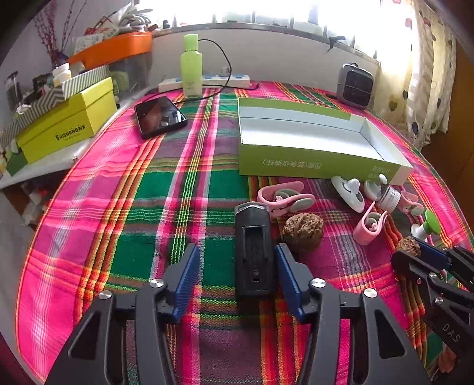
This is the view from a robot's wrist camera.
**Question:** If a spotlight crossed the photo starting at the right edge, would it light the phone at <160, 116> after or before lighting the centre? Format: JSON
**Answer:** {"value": "after"}

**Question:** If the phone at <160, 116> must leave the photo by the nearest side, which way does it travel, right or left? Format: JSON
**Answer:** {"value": "left"}

